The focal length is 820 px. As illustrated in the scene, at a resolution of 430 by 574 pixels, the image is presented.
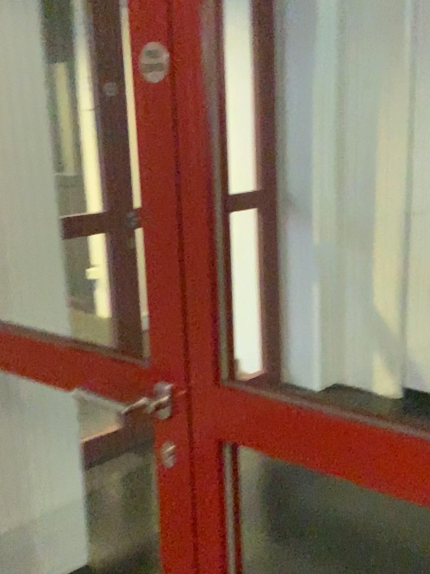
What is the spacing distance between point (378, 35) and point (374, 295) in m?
1.28

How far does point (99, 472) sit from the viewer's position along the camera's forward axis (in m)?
3.04

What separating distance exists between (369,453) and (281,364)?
3.50m

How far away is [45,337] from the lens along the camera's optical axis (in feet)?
5.45

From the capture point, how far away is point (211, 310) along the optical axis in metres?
1.28

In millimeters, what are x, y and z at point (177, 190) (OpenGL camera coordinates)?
(-57, 145, -1253)

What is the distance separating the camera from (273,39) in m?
4.16

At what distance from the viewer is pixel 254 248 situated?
4.41m

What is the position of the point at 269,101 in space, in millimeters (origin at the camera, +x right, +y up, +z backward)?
(279, 940, -4219)

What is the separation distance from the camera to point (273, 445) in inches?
48.8

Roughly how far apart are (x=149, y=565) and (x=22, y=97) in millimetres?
1627

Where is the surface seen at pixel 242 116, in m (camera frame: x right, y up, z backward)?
(0.14, 0.87, -4.26)

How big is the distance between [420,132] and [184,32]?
2.94m

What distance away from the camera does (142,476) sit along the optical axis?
325 centimetres

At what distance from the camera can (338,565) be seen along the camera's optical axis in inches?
108

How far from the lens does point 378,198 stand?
4.14 metres
